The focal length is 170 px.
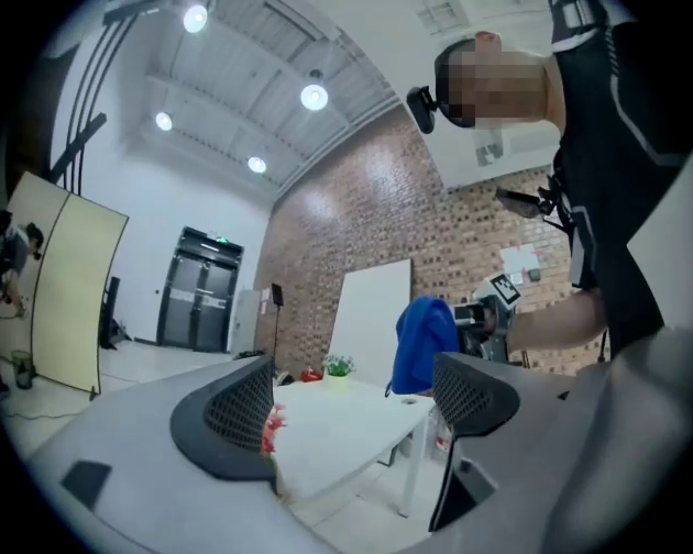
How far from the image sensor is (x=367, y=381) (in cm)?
138.4

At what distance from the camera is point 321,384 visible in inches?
31.30

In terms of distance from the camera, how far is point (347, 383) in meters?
0.752

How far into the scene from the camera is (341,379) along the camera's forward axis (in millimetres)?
735

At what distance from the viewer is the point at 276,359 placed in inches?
114.16

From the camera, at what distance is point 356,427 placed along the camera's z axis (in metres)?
0.435

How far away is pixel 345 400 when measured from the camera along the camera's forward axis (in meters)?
0.645

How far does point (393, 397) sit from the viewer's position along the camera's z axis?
2.183 feet
